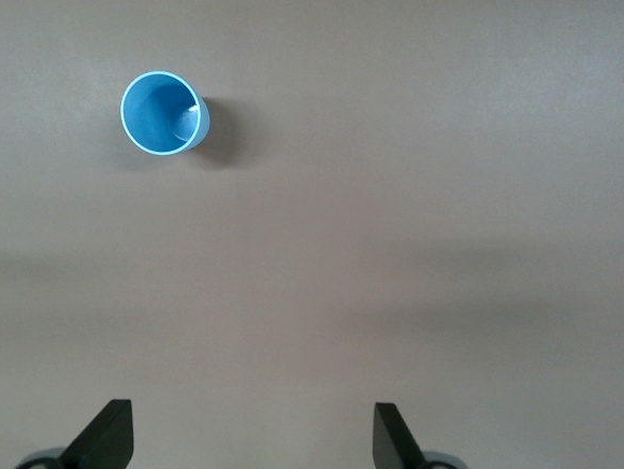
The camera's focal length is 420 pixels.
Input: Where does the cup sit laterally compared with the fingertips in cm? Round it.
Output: For the cup: 13 cm to the left.
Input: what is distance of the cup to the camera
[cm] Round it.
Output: It's 49 cm away.
